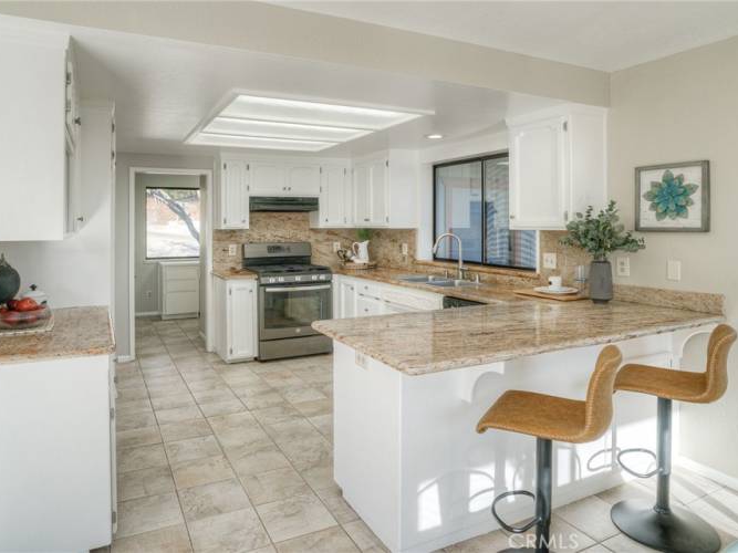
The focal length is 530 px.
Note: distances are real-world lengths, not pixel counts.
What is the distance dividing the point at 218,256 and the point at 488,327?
407cm

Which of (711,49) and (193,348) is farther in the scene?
(193,348)

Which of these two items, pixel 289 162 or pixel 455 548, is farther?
pixel 289 162

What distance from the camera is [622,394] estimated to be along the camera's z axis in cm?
278

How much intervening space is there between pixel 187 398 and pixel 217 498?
68.1 inches

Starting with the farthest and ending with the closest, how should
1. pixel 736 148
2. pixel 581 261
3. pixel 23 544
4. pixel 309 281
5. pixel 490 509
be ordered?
pixel 309 281 → pixel 581 261 → pixel 736 148 → pixel 490 509 → pixel 23 544

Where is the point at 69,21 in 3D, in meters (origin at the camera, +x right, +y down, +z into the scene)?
(-1.16, -0.99, 2.01)

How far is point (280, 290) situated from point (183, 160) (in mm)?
1760

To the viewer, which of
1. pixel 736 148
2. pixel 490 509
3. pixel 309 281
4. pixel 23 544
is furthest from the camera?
pixel 309 281

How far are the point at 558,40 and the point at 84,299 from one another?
10.4ft

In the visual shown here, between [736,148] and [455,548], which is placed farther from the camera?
[736,148]

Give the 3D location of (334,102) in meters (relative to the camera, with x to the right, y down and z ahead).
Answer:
(-0.21, -1.04, 3.17)

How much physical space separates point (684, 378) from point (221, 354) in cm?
430

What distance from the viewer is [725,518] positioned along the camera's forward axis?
254cm

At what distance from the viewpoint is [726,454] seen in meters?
2.87

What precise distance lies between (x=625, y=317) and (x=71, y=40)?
9.50 feet

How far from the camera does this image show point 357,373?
2402 mm

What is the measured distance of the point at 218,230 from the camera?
19.1ft

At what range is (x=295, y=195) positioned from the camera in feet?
19.1

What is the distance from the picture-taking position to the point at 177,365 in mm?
5290

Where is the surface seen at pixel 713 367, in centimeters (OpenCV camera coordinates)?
(141, 38, 222)

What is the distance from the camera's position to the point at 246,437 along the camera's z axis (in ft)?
11.3

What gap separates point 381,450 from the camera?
7.28 feet
